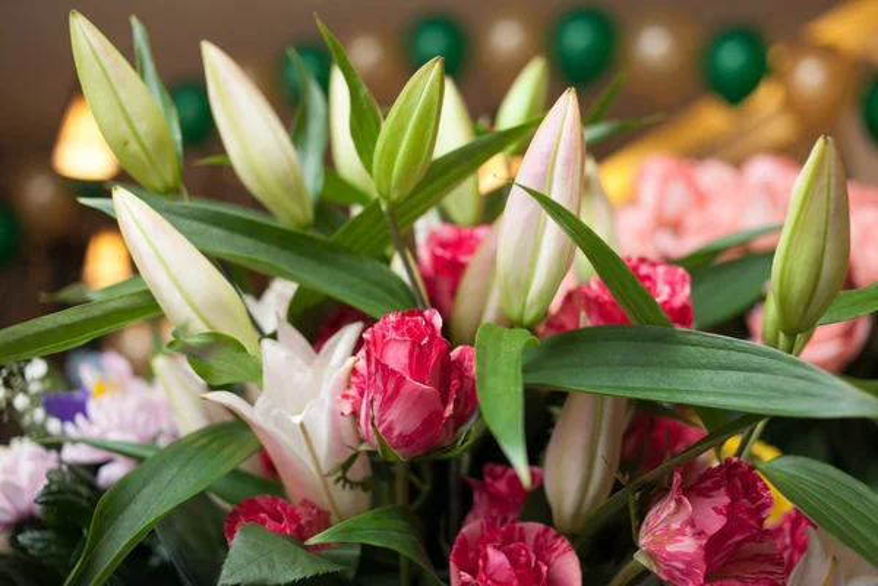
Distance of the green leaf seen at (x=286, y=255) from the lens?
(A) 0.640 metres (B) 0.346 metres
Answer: A
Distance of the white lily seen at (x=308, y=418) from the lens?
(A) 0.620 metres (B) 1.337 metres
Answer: A
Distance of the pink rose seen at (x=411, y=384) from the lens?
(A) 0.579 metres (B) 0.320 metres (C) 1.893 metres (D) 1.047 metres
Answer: A
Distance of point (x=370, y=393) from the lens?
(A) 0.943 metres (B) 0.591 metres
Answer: B
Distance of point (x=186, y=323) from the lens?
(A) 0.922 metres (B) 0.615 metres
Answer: B
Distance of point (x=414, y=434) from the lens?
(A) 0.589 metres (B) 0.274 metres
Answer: A
